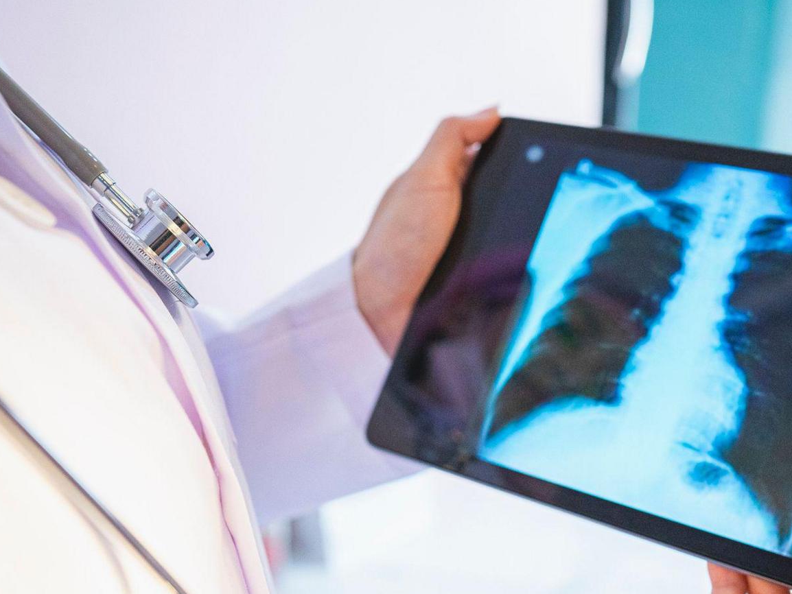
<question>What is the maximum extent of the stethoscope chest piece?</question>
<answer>0.054 metres</answer>
